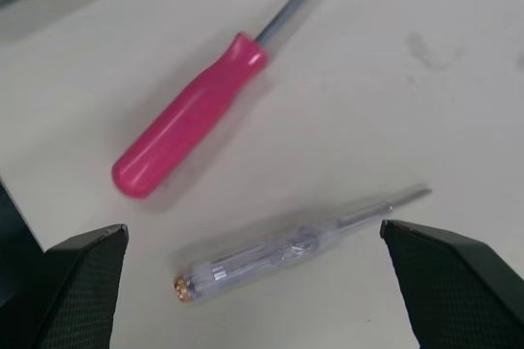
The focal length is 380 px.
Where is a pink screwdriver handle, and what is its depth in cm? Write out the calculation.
Pixel: (204, 100)
Edges: (121, 191), (257, 45)
Span in the image = sqrt((257 - 121)**2 + (191 - 45)**2) = 200 px
Actual span ~ 9.1 cm
Distance from the camera = focal length * actual span / span in the image = 380 * 9.1 / 200 = 17.3 cm
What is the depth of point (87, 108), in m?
0.186
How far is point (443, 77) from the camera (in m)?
0.186
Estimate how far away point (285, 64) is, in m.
0.184
